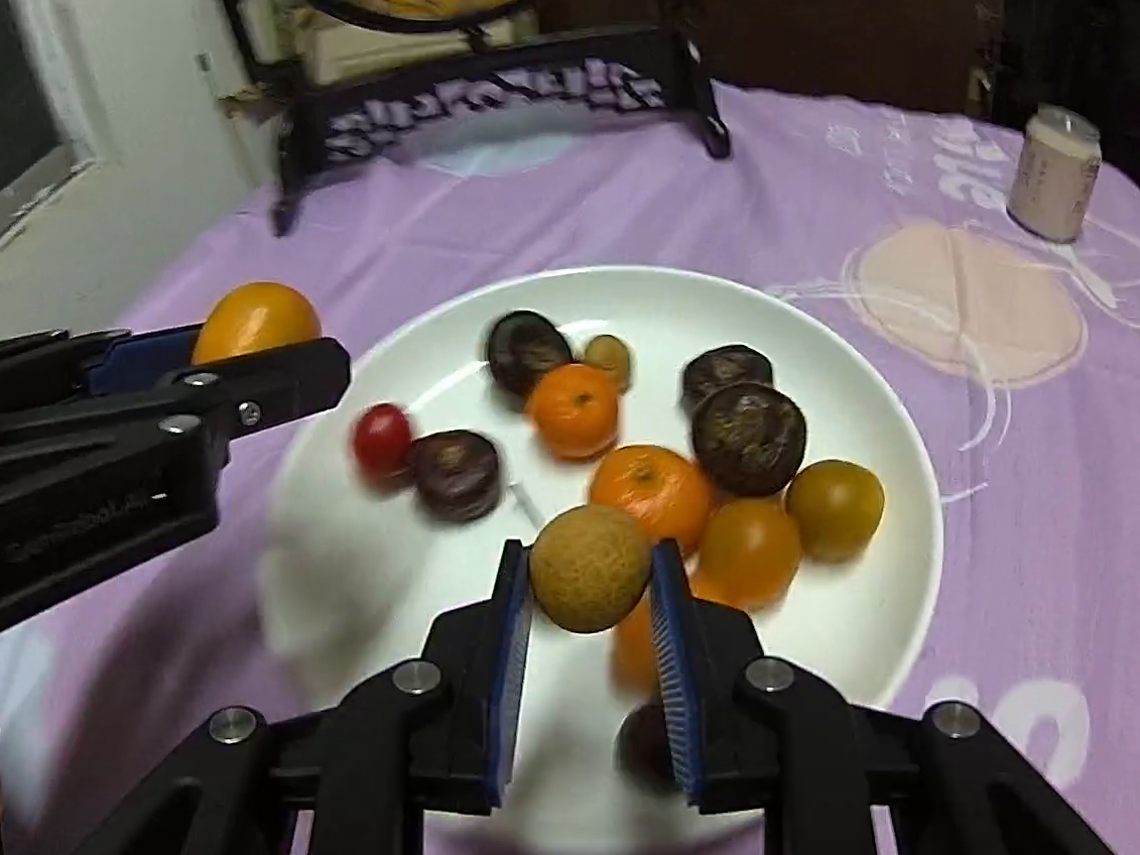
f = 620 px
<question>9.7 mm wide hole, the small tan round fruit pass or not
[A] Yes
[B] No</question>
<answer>[B] No</answer>
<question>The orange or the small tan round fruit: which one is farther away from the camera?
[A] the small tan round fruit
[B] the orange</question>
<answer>[B] the orange</answer>
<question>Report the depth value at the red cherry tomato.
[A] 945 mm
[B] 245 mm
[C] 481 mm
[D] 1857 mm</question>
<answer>[B] 245 mm</answer>
